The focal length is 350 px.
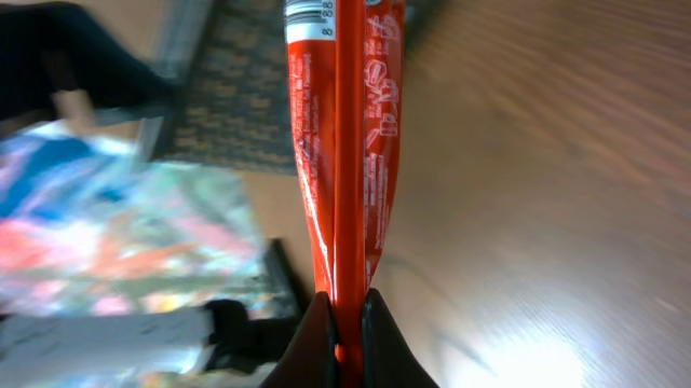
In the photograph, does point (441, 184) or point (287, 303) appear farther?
point (287, 303)

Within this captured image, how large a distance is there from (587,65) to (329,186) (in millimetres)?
330

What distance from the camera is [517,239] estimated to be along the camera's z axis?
12.65 inches

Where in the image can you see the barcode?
(308,15)

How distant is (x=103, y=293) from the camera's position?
1036 mm

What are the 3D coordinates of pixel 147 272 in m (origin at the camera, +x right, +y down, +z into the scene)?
(-0.591, 0.243, 1.057)

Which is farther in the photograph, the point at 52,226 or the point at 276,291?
the point at 52,226

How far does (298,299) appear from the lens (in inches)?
22.56

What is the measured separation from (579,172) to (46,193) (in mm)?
1051

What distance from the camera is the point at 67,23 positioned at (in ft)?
0.580

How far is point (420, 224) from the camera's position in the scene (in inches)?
16.37

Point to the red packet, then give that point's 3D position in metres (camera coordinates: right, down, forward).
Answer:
[346, 140], at (0.001, -0.011, 0.077)

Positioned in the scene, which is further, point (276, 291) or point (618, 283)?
point (276, 291)

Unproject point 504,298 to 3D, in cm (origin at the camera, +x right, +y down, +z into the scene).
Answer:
(15.0, 9.7, 32.0)

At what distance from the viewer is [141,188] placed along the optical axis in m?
0.918

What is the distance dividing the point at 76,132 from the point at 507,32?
883mm

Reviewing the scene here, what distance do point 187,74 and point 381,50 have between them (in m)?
0.354

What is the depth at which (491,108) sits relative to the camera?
1.214 ft

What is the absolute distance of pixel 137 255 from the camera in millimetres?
1016
